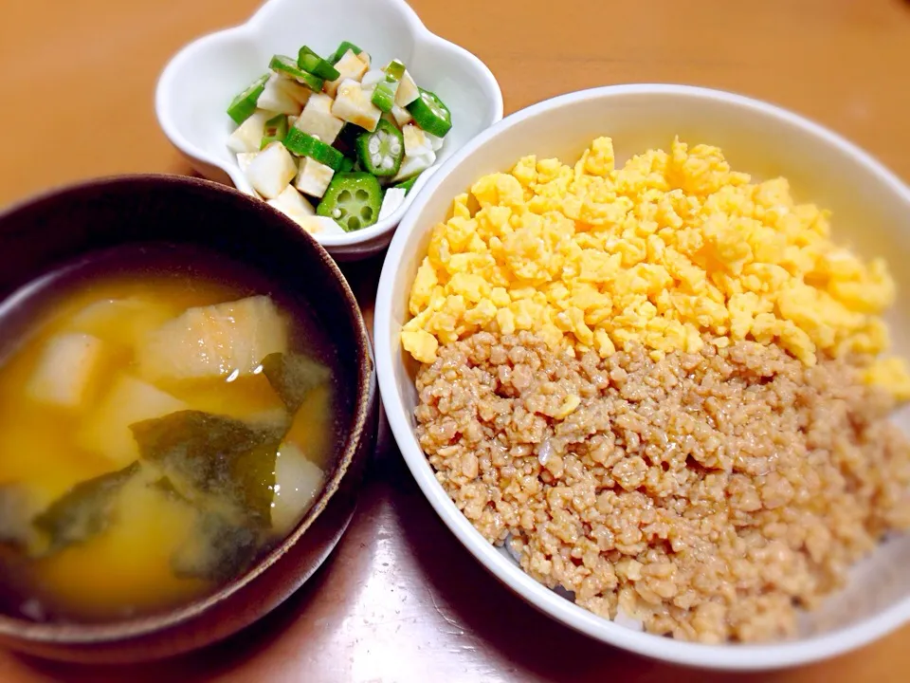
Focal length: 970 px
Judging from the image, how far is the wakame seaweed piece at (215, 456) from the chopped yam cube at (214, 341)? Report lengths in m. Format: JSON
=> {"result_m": 0.033}
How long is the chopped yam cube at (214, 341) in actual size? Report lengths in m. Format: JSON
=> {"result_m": 0.042}
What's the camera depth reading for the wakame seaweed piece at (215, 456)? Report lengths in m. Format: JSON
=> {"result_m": 0.248}
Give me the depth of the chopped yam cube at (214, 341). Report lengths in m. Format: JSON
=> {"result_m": 0.262}
